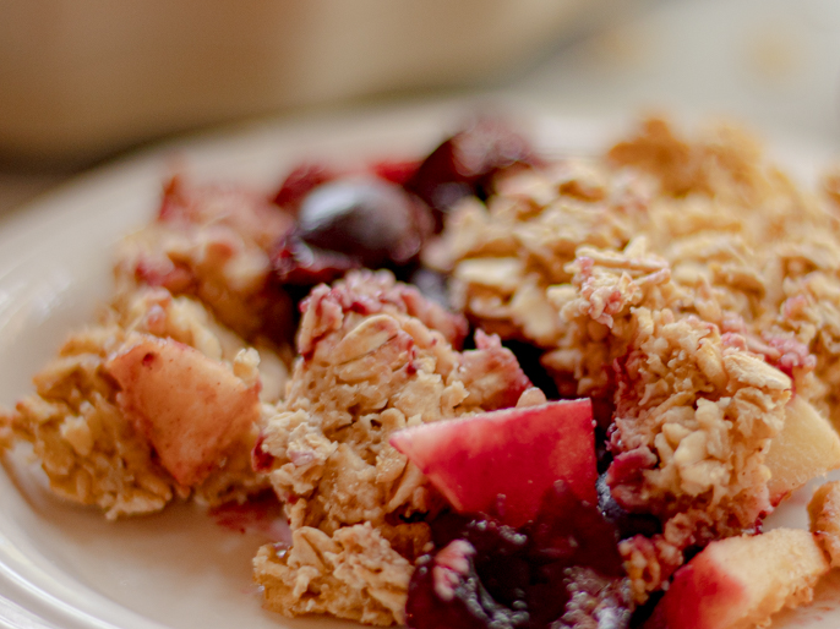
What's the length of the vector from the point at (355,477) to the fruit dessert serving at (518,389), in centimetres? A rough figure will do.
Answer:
2
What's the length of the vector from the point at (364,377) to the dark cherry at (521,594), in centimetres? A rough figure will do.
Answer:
3
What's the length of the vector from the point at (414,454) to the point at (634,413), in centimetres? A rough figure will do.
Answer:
3
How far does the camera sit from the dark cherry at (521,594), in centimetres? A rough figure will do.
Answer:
14
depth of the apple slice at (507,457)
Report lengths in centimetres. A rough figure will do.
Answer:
15
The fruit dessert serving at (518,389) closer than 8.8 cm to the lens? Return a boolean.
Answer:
False
